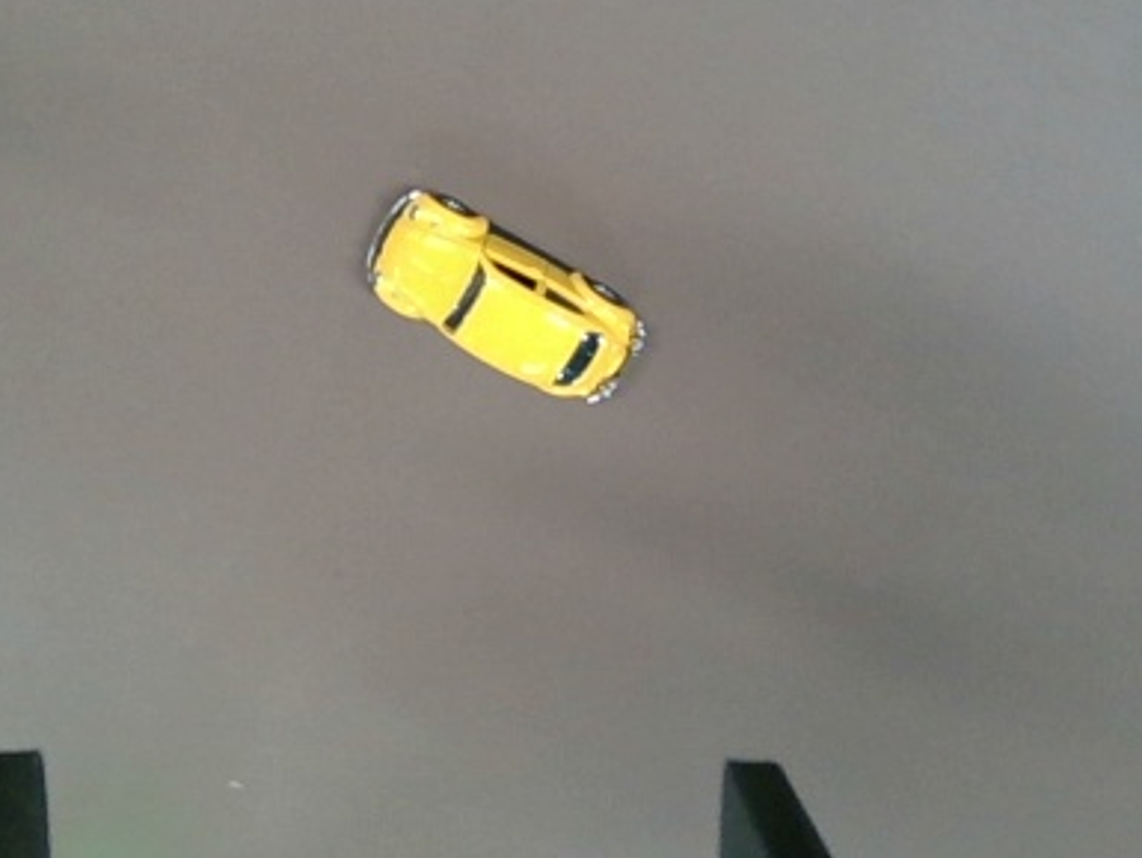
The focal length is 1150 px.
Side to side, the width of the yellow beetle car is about 4.7 centimeters.
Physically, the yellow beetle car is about 10.9 centimeters in length.
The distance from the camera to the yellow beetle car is 43.0 centimeters.
